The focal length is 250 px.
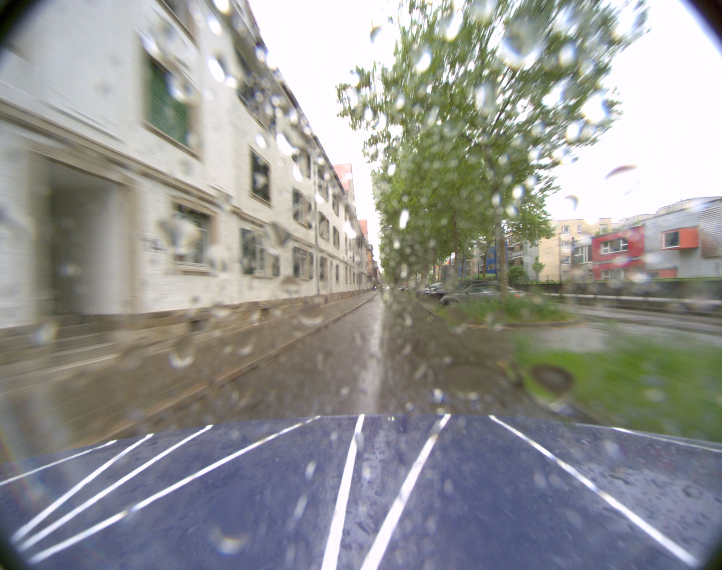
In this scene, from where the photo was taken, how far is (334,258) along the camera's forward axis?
20493mm

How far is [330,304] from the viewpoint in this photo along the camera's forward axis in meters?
18.7

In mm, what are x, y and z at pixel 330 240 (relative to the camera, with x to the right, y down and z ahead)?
(-2431, -3642, 19555)

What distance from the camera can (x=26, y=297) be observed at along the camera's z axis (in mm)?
3596

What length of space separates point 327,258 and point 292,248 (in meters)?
6.02

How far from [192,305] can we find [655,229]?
130ft

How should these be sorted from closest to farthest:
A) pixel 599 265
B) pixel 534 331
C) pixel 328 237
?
pixel 534 331, pixel 328 237, pixel 599 265

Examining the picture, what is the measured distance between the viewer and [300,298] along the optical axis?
43.2ft

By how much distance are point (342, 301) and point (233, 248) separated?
14.2 m

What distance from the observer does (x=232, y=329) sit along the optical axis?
7642mm

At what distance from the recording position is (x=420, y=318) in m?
12.3

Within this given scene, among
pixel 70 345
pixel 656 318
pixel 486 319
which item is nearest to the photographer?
pixel 70 345

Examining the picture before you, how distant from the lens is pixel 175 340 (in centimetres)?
576

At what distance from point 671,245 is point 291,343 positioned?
34487mm

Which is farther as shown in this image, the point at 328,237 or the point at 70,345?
the point at 328,237

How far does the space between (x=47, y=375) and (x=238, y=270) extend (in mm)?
4817

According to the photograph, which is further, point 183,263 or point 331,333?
point 331,333

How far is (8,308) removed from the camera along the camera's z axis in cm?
346

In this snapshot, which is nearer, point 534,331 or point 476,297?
point 534,331

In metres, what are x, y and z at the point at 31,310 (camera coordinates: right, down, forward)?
(-4.72, 0.32, 3.62)

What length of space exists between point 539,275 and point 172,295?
50405 mm

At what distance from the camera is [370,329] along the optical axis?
9332 mm

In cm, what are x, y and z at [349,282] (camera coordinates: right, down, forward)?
(-140, -56, 2758)
